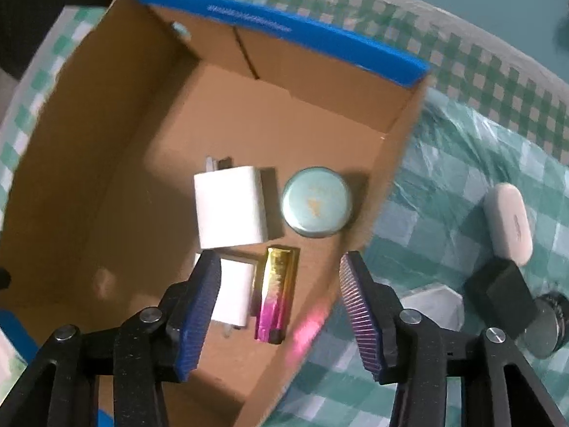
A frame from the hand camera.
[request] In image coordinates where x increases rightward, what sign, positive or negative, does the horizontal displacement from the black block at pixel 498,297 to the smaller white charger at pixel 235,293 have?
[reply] Negative
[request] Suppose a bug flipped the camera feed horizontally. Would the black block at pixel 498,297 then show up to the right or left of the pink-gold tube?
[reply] Left
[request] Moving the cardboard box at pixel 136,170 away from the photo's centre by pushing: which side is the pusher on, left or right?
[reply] Right
